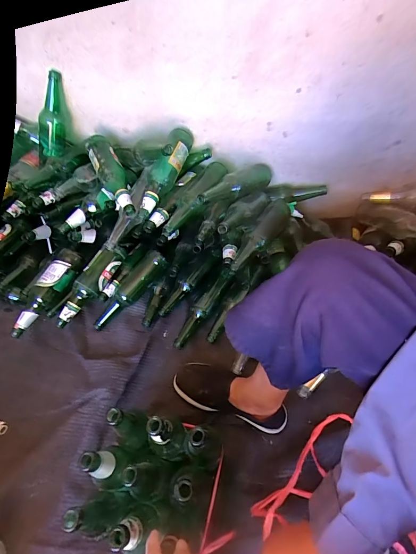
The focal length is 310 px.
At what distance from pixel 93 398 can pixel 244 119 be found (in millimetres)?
761

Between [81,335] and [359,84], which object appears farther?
[81,335]

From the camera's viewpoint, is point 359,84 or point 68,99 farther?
point 68,99

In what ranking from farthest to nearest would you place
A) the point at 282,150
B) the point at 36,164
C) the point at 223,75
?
the point at 36,164 → the point at 282,150 → the point at 223,75

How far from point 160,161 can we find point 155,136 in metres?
0.14

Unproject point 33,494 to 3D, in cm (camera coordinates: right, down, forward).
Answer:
(-35.0, 43.7, 62.8)

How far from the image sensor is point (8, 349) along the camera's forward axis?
2.736ft

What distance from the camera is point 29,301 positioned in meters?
0.86

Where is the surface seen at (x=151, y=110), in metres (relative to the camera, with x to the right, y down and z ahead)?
(-0.145, -0.430, 0.806)

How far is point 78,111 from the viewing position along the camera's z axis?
0.85 m

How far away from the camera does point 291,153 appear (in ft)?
2.69

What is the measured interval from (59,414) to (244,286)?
518 millimetres

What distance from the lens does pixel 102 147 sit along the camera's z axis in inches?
32.95

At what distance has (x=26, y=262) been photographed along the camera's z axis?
89.4 cm

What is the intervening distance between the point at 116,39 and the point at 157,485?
2.970ft

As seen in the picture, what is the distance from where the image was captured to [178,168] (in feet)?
2.64

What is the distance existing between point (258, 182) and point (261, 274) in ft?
0.83

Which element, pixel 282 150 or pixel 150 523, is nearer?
pixel 150 523

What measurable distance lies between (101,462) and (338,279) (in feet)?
1.45

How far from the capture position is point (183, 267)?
840mm

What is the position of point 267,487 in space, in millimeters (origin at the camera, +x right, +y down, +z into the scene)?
(120, 427, 634)

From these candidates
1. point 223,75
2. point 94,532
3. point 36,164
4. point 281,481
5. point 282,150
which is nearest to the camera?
point 94,532

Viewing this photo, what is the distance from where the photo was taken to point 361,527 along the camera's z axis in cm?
30.8
